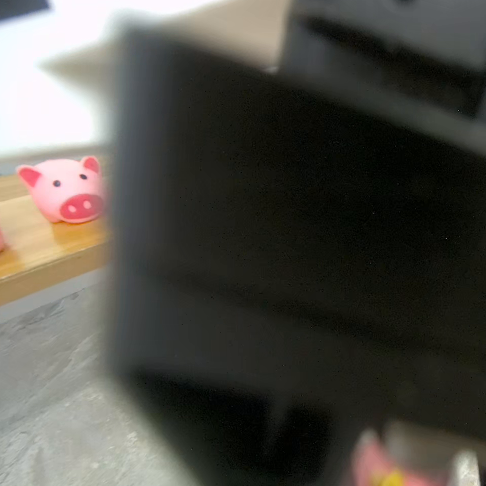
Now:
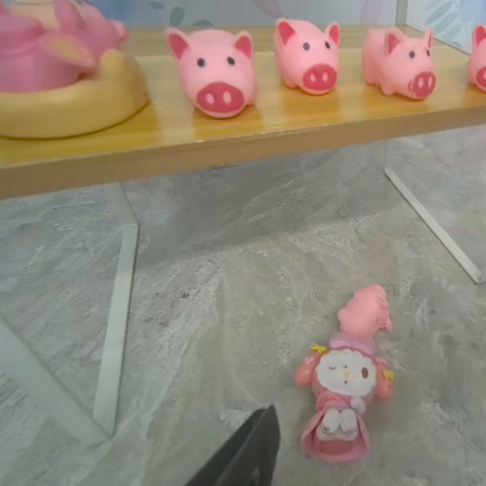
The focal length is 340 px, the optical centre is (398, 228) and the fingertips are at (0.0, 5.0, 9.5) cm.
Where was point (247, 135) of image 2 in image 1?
out of view
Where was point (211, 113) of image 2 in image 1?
out of view
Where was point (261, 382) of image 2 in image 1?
out of view
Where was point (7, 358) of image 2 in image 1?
out of view
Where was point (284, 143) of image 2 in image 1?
[38, 278]
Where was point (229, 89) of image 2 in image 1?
out of view
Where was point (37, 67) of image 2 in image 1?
out of view
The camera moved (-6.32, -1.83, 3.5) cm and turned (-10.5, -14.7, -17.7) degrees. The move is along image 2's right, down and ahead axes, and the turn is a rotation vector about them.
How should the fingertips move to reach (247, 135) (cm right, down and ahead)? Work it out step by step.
Match in image 1: out of view, so can't triangulate
Depth ≈ 14.2 cm
Right of the camera ≈ -6.3 cm
Down from the camera ≈ -3.6 cm
Offset = (right, down, depth) - fingertips = (-6.3, -3.6, 14.2) - (0.0, 5.0, 9.5) = (-6.3, -8.6, 4.7) cm
Would closing now pinch that exact spot? no
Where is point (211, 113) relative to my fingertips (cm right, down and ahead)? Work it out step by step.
Match in image 1: out of view, so can't triangulate
Depth ≈ 14.4 cm
Right of the camera ≈ -7.9 cm
Down from the camera ≈ -4.6 cm
Offset = (right, down, depth) - fingertips = (-7.9, -4.6, 14.4) - (0.0, 5.0, 9.5) = (-7.9, -9.6, 4.9) cm
Would closing now pinch that exact spot? no
